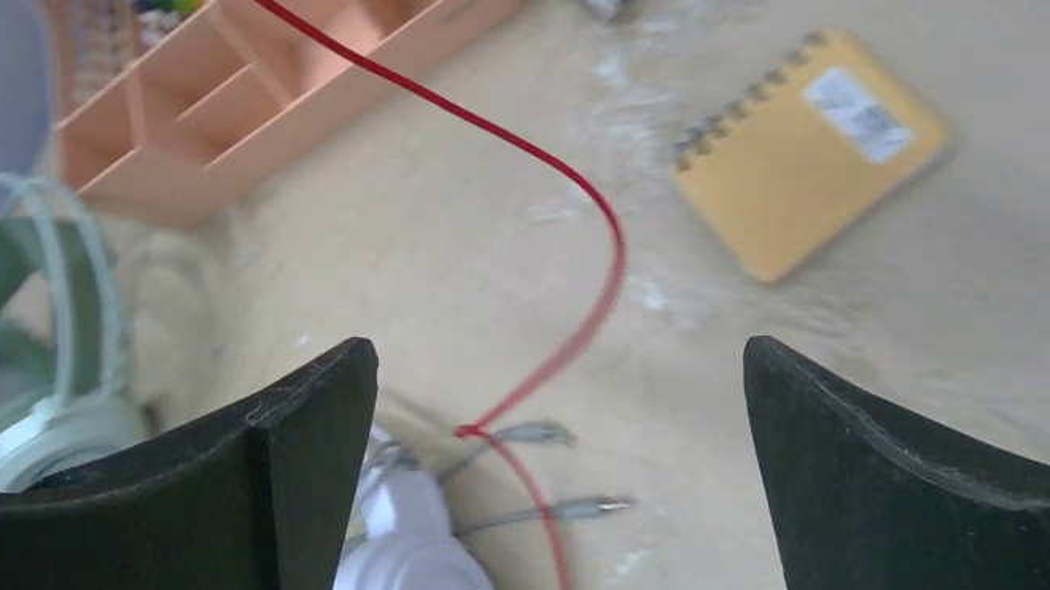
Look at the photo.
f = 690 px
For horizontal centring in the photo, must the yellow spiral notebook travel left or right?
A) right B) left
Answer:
B
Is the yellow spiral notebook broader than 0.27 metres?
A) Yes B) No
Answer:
B
